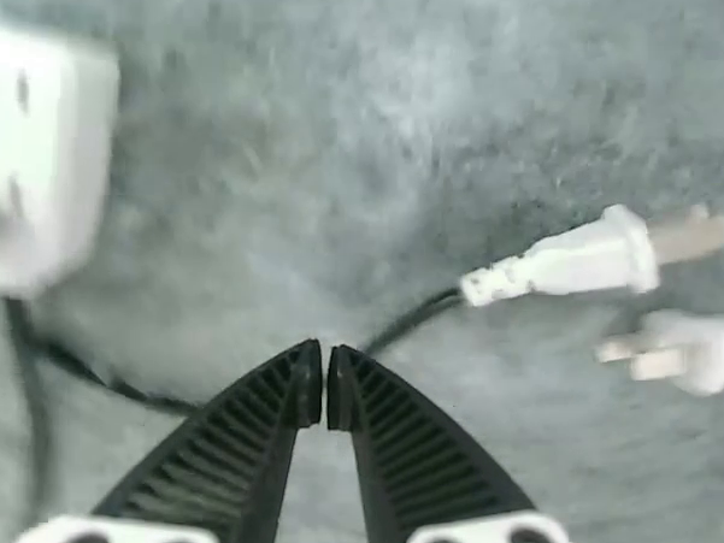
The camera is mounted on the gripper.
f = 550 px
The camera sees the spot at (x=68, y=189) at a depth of 11.9 centimeters.
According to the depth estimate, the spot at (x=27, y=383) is 14.4 centimeters from the camera.
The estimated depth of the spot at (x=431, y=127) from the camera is 12.1 centimeters.
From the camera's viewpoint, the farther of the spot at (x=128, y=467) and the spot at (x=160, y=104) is the spot at (x=128, y=467).
